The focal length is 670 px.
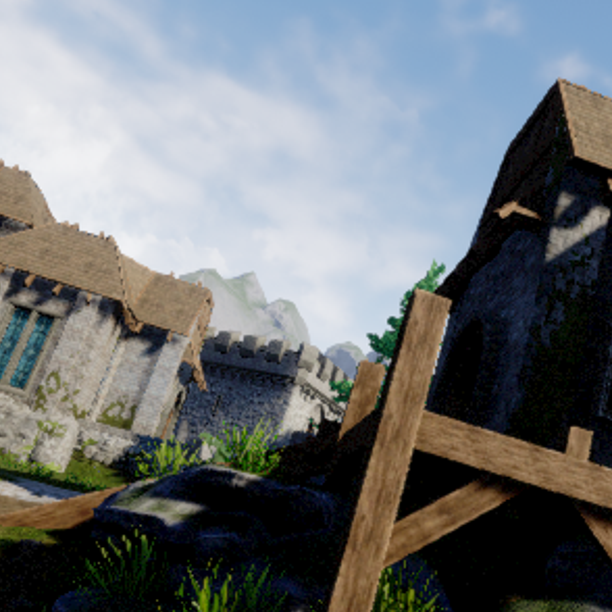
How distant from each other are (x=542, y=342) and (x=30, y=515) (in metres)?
8.42

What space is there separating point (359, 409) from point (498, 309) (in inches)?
219

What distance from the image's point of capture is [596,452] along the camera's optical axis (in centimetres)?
1019

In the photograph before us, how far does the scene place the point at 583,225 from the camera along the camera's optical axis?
11.1 m

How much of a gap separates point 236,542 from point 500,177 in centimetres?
1265

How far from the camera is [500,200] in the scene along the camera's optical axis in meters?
15.6

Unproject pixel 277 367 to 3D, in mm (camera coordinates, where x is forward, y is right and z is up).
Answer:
(55055, -1806, -5207)

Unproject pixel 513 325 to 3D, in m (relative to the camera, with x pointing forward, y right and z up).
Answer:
(11.40, 3.74, -0.37)

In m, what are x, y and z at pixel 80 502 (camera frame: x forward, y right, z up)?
(10.77, -3.38, -3.09)

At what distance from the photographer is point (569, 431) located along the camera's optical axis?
858 cm

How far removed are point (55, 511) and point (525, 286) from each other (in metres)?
8.49

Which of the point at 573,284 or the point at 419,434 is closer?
the point at 419,434

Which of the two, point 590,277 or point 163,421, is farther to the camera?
point 163,421

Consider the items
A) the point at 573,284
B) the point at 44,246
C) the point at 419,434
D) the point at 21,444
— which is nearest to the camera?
the point at 419,434

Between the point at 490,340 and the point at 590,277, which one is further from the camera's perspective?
the point at 490,340

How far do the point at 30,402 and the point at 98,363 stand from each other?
3326mm

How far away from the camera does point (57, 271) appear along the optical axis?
3197 centimetres

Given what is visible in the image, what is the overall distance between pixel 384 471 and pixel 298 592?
1612 millimetres

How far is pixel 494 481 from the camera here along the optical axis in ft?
17.9

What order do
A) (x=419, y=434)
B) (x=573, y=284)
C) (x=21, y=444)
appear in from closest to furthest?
(x=419, y=434)
(x=573, y=284)
(x=21, y=444)

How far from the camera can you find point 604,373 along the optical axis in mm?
10501

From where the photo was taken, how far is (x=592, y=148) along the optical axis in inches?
458

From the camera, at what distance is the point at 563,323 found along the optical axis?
10579 mm
